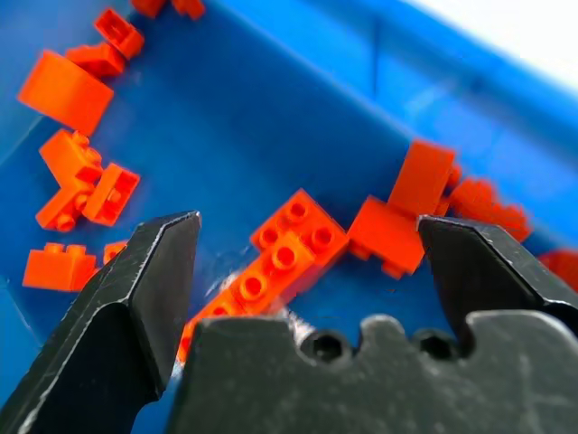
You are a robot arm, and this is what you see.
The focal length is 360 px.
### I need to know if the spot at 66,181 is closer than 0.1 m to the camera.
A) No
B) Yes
A

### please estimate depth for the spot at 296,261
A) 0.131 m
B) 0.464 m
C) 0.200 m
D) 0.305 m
A

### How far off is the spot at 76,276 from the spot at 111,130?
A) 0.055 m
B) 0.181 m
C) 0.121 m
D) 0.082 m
D

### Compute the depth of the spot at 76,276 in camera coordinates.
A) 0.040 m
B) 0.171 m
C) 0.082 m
B

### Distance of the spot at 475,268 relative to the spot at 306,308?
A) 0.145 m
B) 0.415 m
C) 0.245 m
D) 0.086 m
D

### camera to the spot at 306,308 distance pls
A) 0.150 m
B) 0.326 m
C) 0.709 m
A

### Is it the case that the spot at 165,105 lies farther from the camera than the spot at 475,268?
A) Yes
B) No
A

